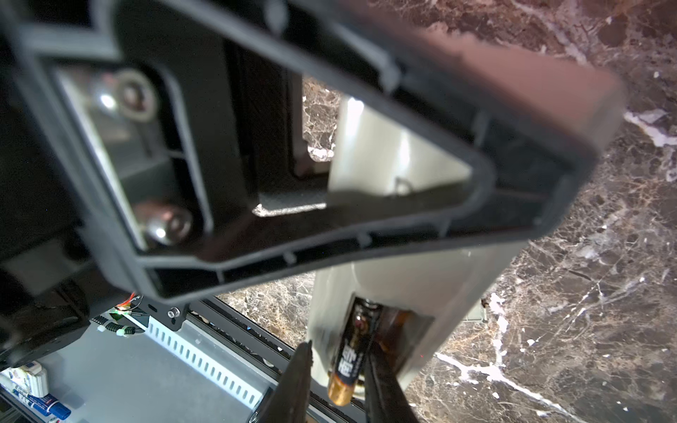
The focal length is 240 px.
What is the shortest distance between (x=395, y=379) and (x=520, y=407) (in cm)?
26.9

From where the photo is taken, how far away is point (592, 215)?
0.185 m

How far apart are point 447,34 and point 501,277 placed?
19.5cm

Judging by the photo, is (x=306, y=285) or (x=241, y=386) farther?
(x=241, y=386)

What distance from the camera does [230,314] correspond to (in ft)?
1.000

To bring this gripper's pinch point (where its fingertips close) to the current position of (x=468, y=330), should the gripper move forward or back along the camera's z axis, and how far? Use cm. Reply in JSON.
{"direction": "forward", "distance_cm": 13.7}

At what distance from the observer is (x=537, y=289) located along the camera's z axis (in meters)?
0.208

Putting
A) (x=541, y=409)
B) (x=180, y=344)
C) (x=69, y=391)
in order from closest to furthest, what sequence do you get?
(x=541, y=409) → (x=180, y=344) → (x=69, y=391)

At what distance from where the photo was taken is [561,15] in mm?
163

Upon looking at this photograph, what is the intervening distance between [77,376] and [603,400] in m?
0.763

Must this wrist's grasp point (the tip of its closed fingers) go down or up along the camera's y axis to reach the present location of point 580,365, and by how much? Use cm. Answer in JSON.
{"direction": "down", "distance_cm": 7.2}

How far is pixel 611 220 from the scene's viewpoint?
18.2cm

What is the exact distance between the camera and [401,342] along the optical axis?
8.3 centimetres

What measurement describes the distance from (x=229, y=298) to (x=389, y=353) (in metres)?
0.265

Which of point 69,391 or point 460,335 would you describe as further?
point 69,391

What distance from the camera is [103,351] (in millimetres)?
393

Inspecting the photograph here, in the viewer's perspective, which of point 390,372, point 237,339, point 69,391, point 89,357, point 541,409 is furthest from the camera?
point 69,391

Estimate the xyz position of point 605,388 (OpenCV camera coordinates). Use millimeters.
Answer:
(243, 141, 212)

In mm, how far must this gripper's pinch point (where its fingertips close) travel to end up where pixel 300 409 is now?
30

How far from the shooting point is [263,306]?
11.35 inches

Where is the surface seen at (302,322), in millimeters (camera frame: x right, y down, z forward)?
(-40, 113, 279)

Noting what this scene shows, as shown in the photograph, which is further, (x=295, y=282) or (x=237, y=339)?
(x=237, y=339)

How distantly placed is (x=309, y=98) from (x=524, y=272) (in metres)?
0.239

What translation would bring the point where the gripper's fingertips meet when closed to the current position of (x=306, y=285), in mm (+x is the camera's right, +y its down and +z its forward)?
(-31, 18, 171)

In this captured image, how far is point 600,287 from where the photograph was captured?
19.5 cm

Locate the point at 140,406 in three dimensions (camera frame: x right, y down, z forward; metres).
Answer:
(-0.332, 0.296, 0.400)

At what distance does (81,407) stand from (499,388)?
2.348 ft
